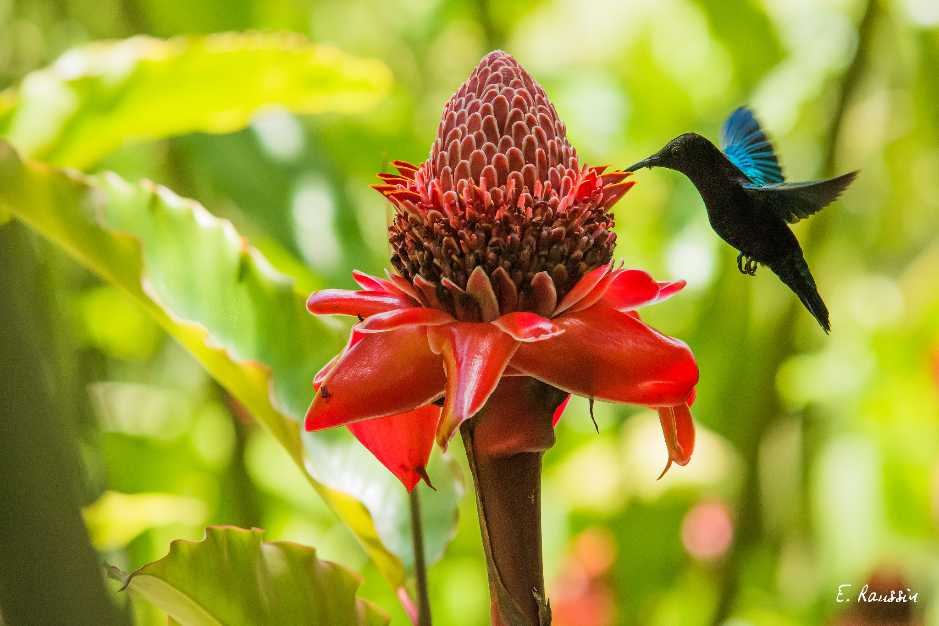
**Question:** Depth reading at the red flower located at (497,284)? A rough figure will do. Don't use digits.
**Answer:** Fifteen inches.

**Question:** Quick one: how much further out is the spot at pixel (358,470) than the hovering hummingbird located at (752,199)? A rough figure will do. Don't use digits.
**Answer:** Five inches.

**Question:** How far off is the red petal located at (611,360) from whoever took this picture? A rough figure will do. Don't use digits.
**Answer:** Fourteen inches.

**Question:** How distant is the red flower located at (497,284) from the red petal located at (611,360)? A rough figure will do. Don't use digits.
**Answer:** Two inches.

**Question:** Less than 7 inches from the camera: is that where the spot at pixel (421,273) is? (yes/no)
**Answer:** No.

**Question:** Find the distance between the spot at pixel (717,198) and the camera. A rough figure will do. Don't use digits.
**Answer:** Sixteen inches.

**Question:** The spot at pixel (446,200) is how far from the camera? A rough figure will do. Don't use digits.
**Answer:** Sixteen inches.

